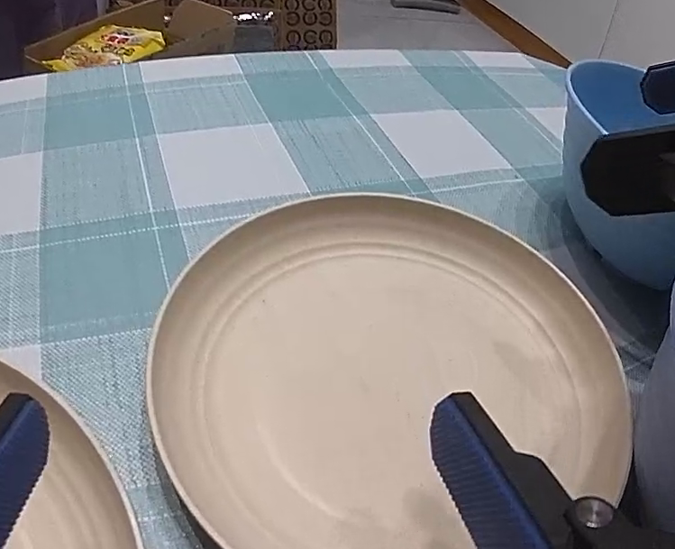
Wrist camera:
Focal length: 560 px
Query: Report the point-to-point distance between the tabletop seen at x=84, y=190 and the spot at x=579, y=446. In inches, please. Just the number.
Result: 11.1
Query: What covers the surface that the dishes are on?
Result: They are on a table covered with a teal and white checked cloth.
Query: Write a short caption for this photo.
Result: A robot gripper reaches over beige plates on a checked tablecloth, with a blue container nearby.
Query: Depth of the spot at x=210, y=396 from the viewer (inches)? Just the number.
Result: 8.1
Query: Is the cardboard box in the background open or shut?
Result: Open
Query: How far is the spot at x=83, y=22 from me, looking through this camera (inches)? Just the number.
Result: 33.0
